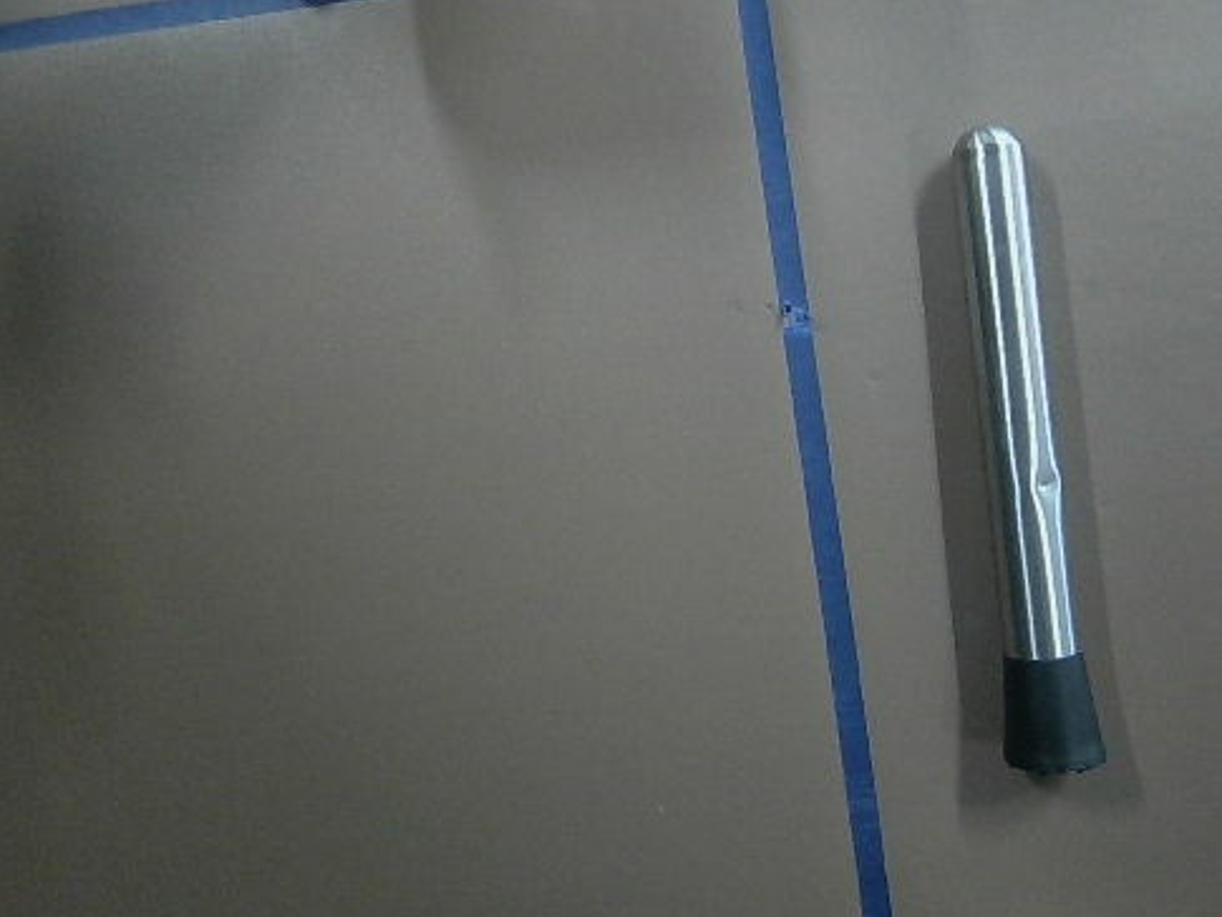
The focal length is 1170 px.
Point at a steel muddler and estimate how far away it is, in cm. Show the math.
Position in the image: (1026, 452)
Edge pixels: (1007, 132), (1056, 775)
Apparent size = √((1056 - 1007)² + (775 - 132)²) = 645 px
Real size ≈ 20.7 cm
Distance = focal length × real size / apparent size = 1170 × 20.7 / 645 = 37.5 cm
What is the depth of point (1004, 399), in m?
0.380
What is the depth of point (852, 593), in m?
0.394
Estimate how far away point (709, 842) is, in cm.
39.3
